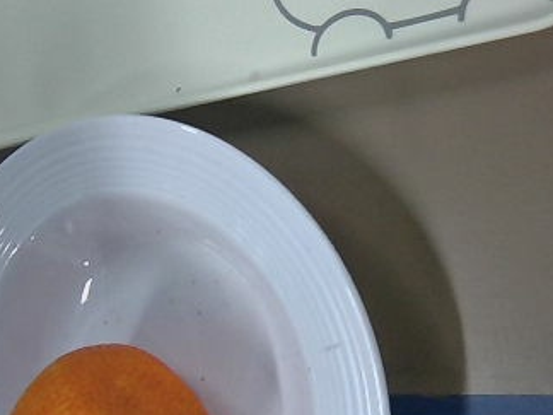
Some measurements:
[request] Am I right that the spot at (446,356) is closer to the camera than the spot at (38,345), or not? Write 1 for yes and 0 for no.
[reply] 1
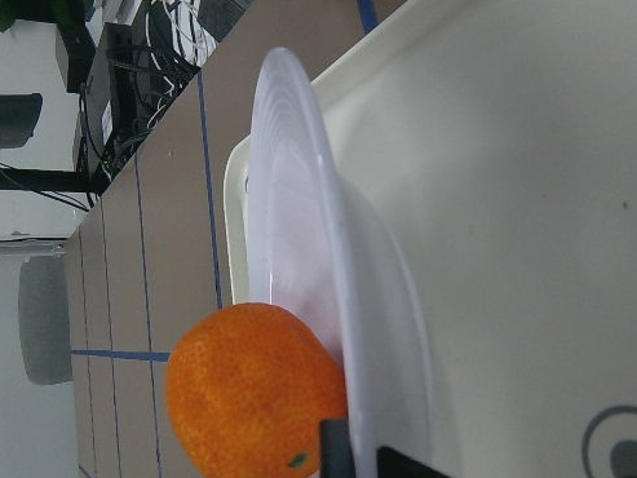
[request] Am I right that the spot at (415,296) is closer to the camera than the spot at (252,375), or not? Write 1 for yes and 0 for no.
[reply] 0
